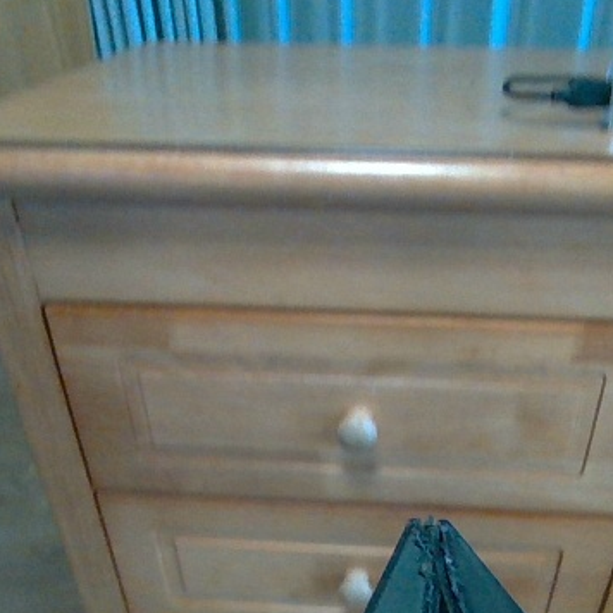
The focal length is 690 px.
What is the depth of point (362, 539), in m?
0.496
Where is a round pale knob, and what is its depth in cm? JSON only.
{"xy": [357, 433], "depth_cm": 41.9}
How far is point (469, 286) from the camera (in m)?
0.378
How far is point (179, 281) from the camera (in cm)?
38.8
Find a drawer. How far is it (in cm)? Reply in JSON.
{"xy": [245, 403], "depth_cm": 43.2}
